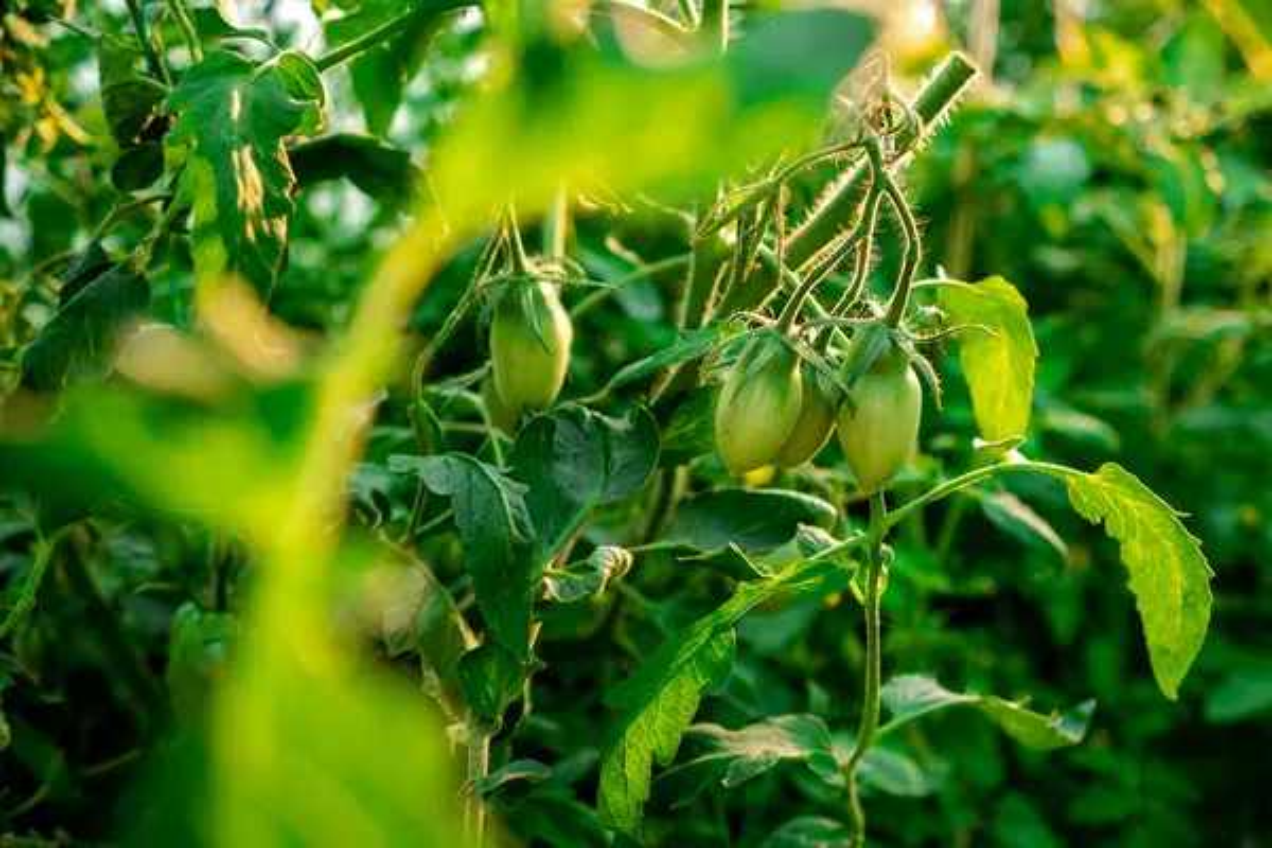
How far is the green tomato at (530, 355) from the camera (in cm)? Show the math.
Edge pixels: (535, 282), (536, 411)
Real span: about 7.0 cm
Apparent span = sqrt((536 - 535)^2 + (411 - 282)^2) = 129 px
Focal length: about 1220 px
Depth = focal length * real span / apparent span = 1220 * 7.0 / 129 = 66.2 cm
